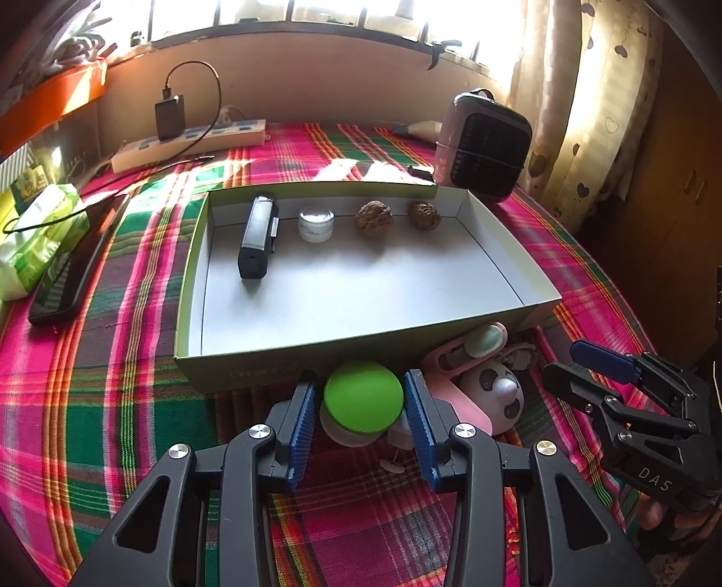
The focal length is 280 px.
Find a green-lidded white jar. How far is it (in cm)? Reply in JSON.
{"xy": [363, 398], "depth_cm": 10.8}
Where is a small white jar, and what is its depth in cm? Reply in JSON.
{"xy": [315, 223], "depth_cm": 19.3}
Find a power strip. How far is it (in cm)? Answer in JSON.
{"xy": [218, 138], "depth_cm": 29.8}
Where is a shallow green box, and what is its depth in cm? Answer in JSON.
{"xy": [253, 368], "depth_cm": 11.4}
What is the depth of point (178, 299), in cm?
15.3
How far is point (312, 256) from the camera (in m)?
0.194
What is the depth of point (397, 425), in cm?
11.0
